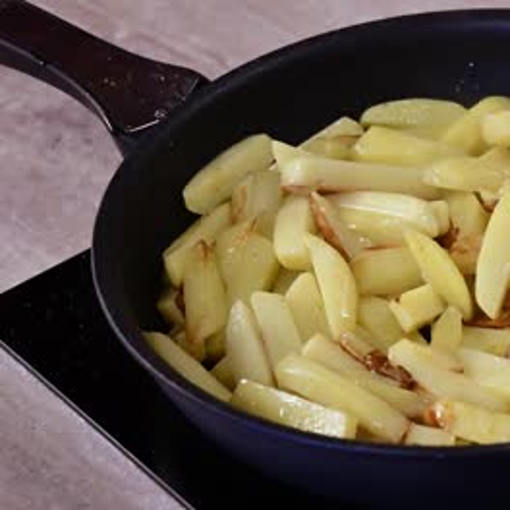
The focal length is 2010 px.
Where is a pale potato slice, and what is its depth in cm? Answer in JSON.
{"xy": [354, 176], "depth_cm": 75.4}
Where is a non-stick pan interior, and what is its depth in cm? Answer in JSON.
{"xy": [443, 76], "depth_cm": 81.7}
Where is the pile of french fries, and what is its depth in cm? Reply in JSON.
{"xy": [466, 271], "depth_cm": 72.5}
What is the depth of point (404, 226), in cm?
73.3
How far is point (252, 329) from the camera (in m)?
0.702
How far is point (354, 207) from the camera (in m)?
0.748
